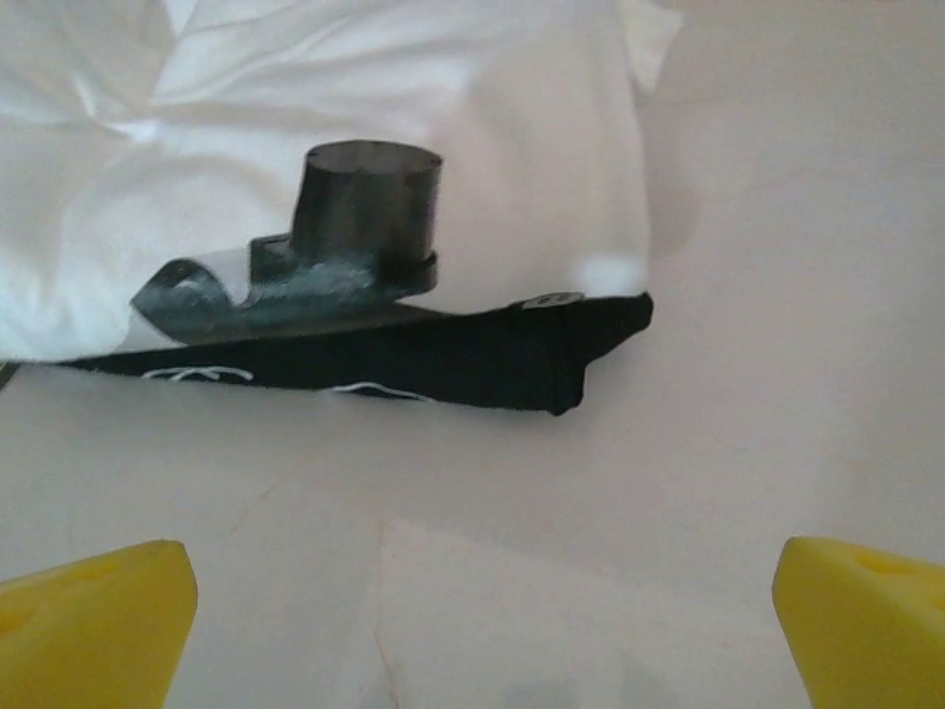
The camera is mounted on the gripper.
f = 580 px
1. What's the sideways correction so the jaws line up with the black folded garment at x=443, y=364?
1.2 centimetres to the left
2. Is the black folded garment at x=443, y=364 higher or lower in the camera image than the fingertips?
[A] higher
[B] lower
[A] higher
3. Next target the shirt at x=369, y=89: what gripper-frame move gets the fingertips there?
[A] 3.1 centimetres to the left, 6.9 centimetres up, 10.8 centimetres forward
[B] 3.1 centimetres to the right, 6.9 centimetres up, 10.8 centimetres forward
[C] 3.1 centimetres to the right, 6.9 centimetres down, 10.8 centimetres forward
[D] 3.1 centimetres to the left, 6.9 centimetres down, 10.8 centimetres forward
[A] 3.1 centimetres to the left, 6.9 centimetres up, 10.8 centimetres forward
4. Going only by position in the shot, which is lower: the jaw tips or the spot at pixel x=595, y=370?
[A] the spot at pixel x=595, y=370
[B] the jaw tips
[B] the jaw tips
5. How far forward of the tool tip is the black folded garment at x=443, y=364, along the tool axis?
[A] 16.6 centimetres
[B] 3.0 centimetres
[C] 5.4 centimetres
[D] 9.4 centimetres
[D] 9.4 centimetres
